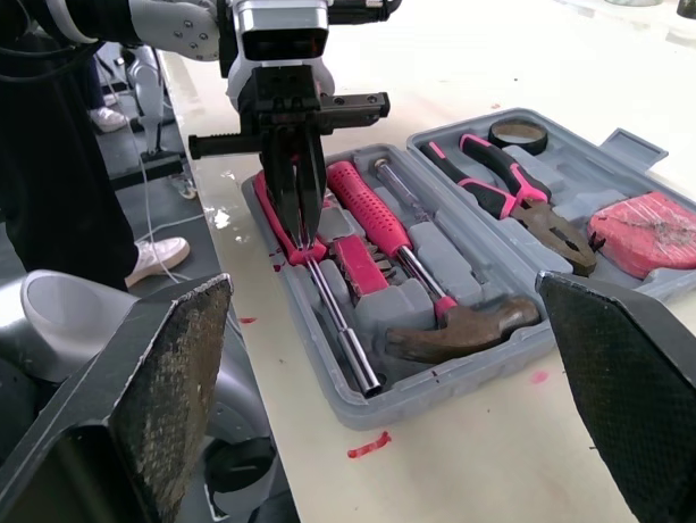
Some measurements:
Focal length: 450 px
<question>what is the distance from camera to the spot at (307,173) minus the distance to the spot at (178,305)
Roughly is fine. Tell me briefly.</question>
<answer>by 167 millimetres</answer>
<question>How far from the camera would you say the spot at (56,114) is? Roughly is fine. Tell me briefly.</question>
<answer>About 829 millimetres.</answer>
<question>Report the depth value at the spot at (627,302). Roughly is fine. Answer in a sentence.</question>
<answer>It's about 75 millimetres away.</answer>
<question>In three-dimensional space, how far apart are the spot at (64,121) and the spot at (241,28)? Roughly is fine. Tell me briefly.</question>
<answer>Estimated: 841 millimetres.</answer>
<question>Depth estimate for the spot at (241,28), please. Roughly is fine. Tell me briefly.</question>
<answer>Somewhere near 199 millimetres.</answer>
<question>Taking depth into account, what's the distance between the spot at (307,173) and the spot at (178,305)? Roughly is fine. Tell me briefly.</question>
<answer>Just about 176 millimetres.</answer>
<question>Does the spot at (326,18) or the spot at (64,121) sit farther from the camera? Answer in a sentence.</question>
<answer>The spot at (64,121) lies farther out.</answer>
